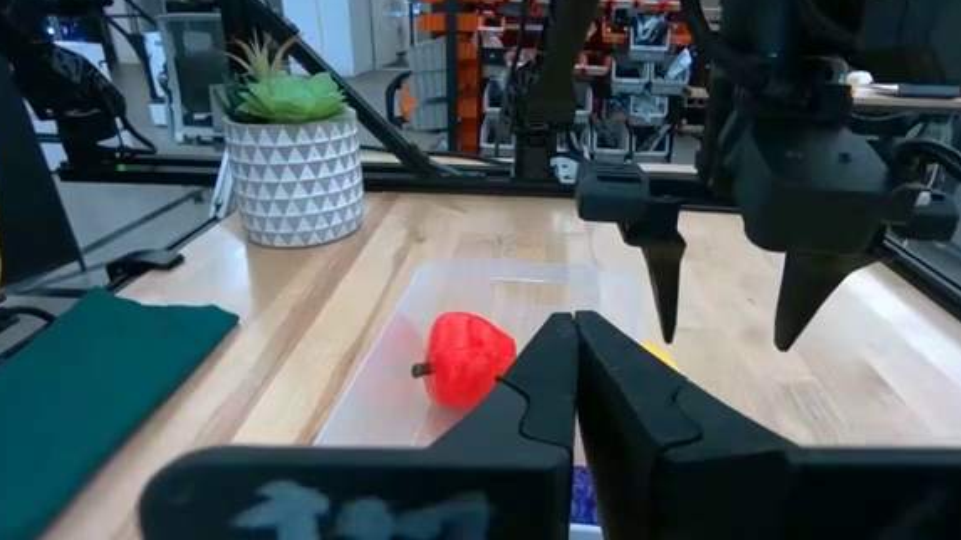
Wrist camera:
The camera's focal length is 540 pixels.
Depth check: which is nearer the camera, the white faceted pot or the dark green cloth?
The dark green cloth
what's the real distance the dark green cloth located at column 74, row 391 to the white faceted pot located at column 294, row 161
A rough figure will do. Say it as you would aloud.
Twenty-seven centimetres
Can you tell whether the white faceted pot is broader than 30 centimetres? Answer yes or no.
No
